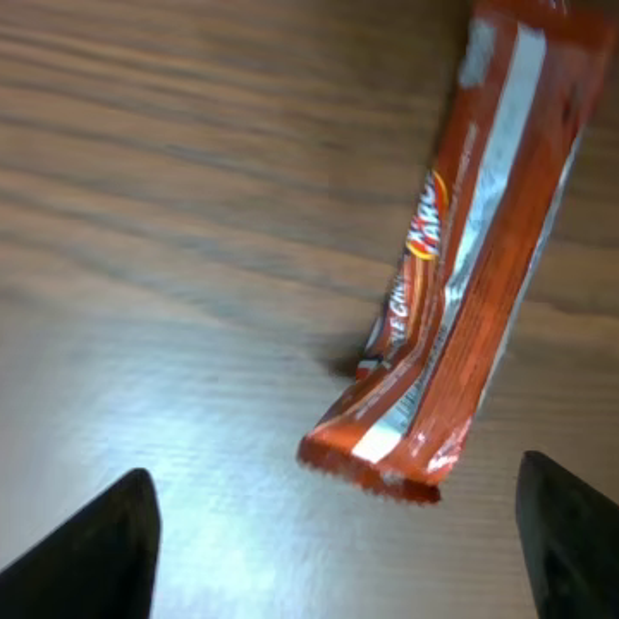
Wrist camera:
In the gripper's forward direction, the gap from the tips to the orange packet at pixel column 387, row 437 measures 0.074 m.
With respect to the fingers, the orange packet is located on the right.
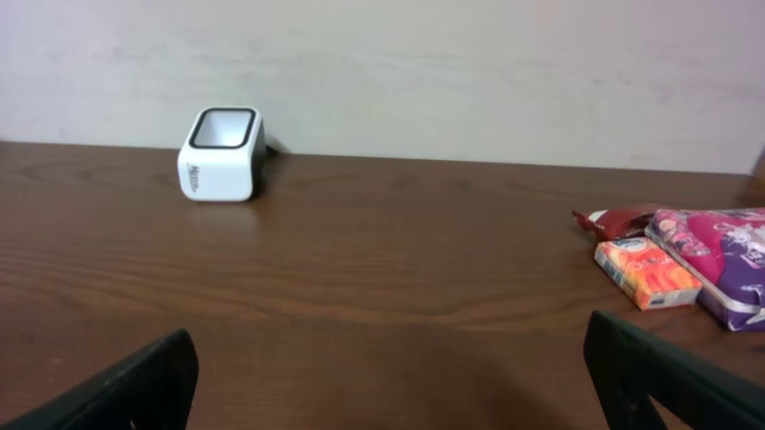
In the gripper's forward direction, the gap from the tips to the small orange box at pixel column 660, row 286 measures 0.210 m.
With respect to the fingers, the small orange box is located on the right.
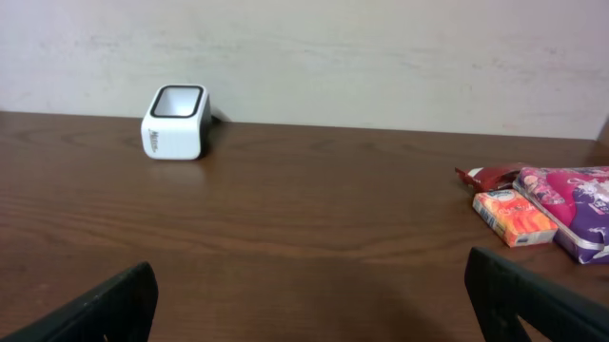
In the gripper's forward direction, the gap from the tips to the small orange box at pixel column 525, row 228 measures 0.209 m.
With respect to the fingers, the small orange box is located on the right.
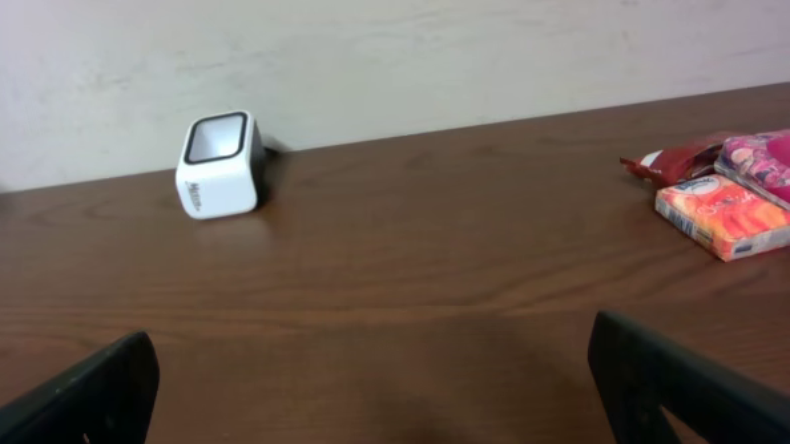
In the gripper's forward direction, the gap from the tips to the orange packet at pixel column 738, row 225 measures 0.207 m.
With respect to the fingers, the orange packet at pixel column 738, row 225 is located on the right.
